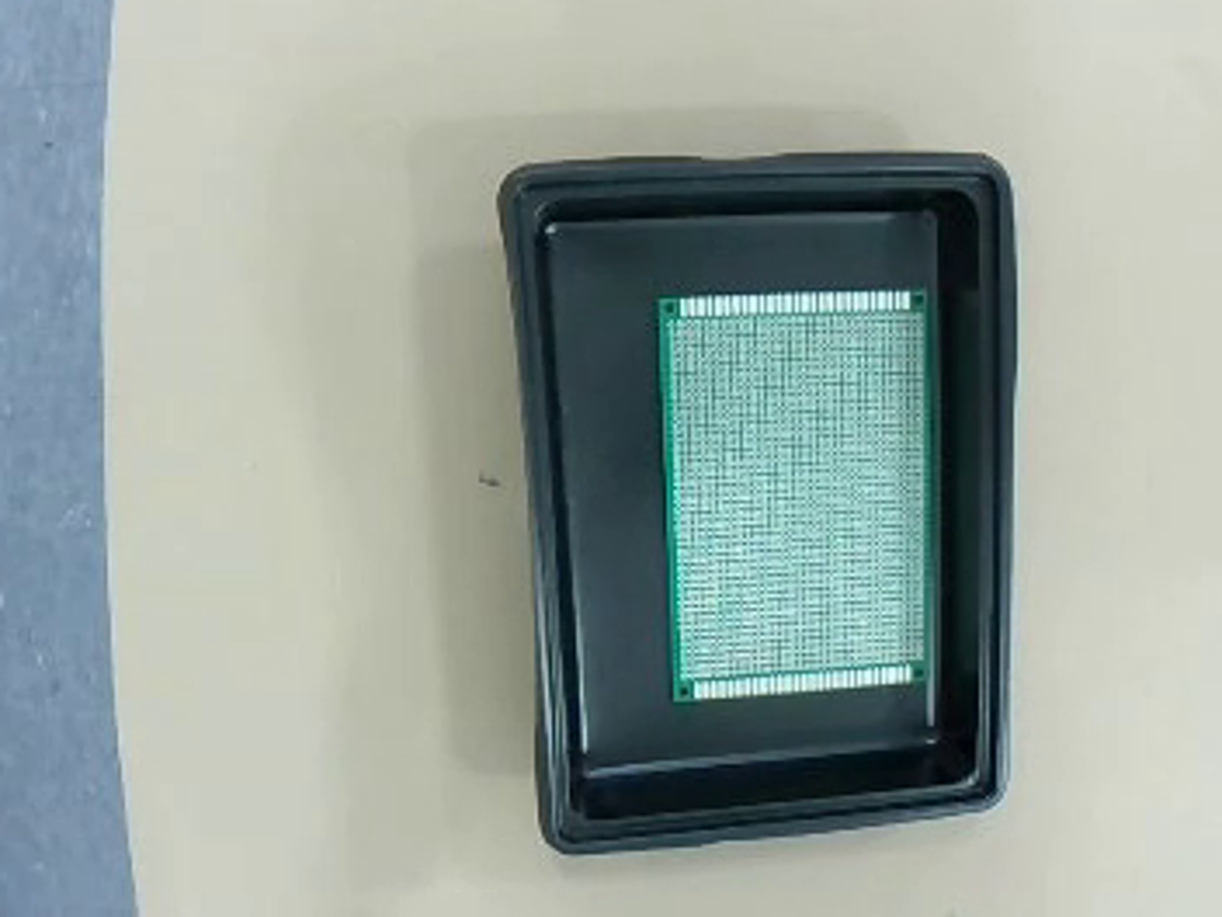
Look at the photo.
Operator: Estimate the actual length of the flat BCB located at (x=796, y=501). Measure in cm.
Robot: I make the flat BCB located at (x=796, y=501) about 11.9 cm.
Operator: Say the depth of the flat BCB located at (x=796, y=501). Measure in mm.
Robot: 360 mm or so.
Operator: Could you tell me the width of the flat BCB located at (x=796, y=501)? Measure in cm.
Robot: About 7.8 cm.
